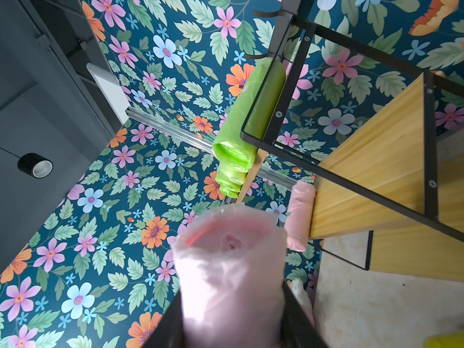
1. Let me know whether the pink roll seen at 302,198 exceeds 130 millimeters in width.
(A) No
(B) Yes
A
2. In the real world, how long is the pink roll seen at 302,198?
(A) 236 millimeters
(B) 601 millimeters
(C) 148 millimeters
(D) 377 millimeters
C
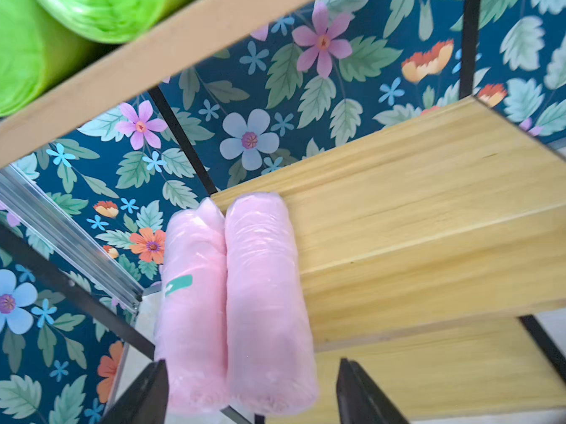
3. Let me know whether the shelved pink roll seen at 271,354 exceeds 70 millimeters in width.
(A) Yes
(B) No
B
4. In the real world, how long is the shelved pink roll seen at 271,354?
(A) 78 millimeters
(B) 137 millimeters
B
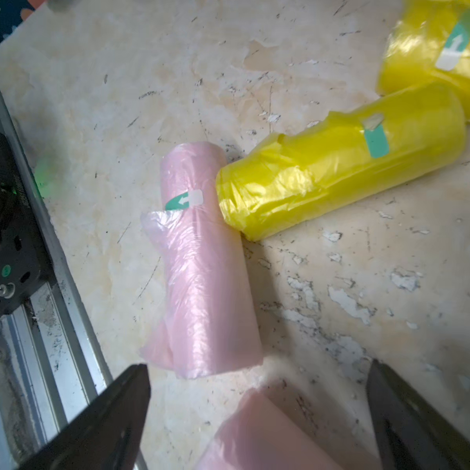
5. In the real world, how long is the yellow roll seen at 305,173?
(A) 23 millimeters
(B) 74 millimeters
(C) 130 millimeters
(D) 42 millimeters
C
